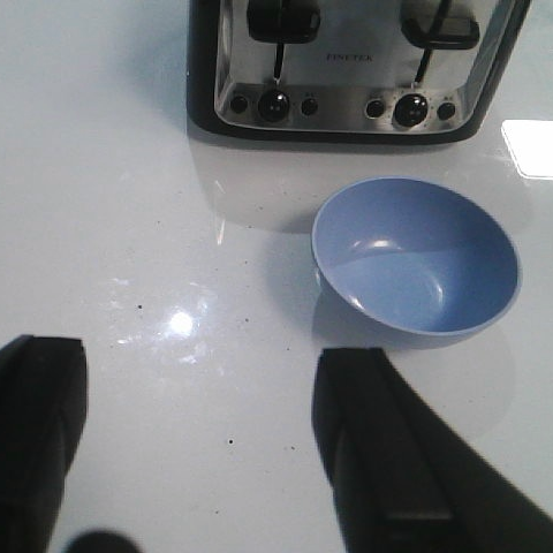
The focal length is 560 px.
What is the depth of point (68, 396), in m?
0.100
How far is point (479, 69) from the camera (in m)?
0.451
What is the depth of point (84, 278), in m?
0.427
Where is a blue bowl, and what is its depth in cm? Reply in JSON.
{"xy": [409, 252], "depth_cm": 43.6}
